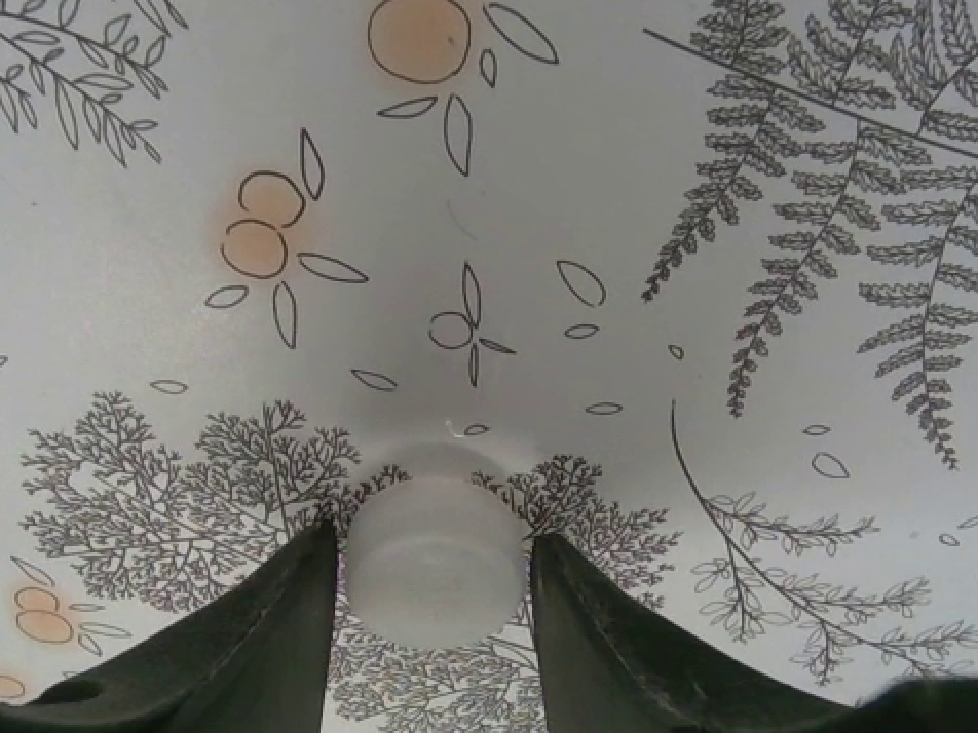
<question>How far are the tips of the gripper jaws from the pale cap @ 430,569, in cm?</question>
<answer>1.4 cm.</answer>
